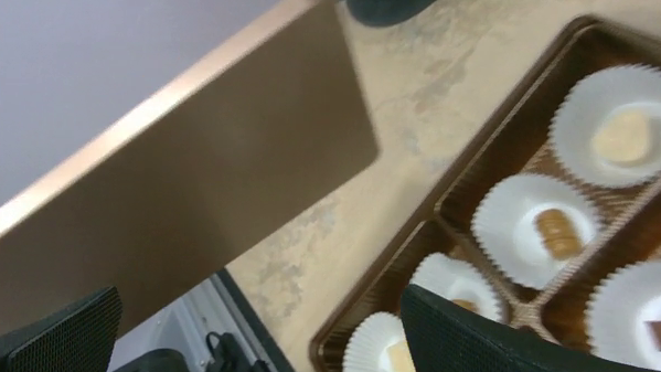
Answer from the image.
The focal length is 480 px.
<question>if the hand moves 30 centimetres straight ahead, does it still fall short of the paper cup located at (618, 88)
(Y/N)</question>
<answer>N</answer>
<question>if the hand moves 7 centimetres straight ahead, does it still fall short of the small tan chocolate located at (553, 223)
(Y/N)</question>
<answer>Y</answer>
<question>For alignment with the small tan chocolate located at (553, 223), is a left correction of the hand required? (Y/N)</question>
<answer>N</answer>
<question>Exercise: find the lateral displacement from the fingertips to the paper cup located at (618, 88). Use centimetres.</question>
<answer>21.7 to the right</answer>
